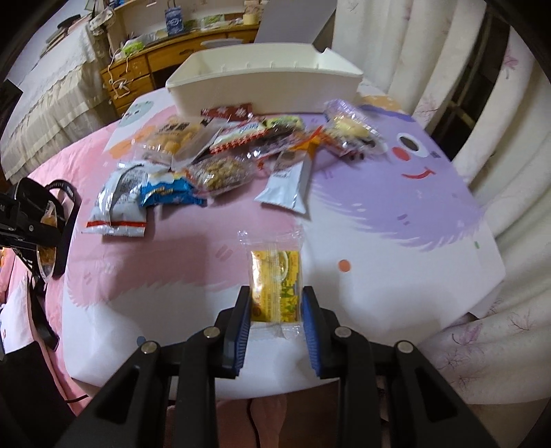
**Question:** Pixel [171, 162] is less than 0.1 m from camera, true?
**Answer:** nope

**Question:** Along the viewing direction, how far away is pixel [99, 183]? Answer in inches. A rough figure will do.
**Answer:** 10 in

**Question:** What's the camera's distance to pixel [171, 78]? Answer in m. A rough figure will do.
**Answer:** 0.24 m

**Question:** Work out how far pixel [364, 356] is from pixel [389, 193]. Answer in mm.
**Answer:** 226 mm

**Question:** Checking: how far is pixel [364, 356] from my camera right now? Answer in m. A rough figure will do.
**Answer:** 0.06 m

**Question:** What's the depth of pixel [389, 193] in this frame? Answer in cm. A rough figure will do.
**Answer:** 23 cm

